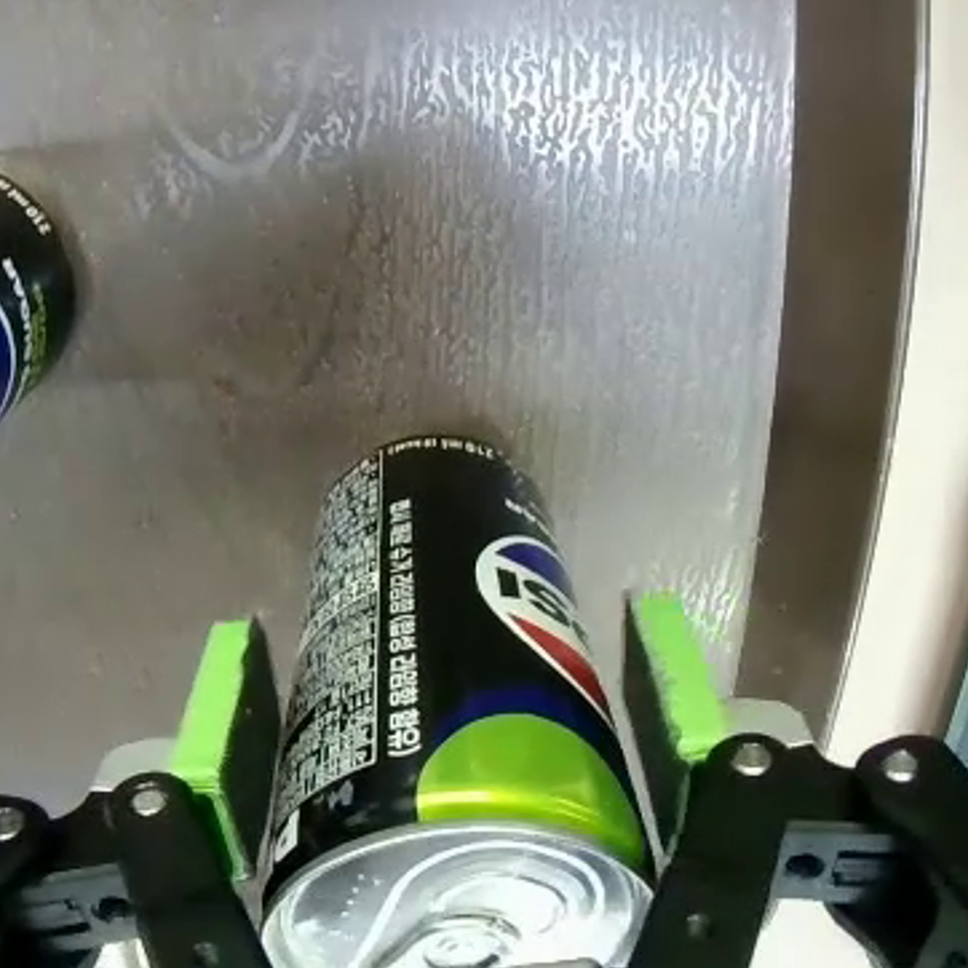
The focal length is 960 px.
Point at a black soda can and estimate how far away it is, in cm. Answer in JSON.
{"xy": [442, 744], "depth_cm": 10.3}
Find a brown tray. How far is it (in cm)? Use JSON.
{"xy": [375, 236], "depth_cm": 19.4}
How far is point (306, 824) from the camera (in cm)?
9.9
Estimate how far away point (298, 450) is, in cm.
21.0
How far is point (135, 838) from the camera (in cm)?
8.7
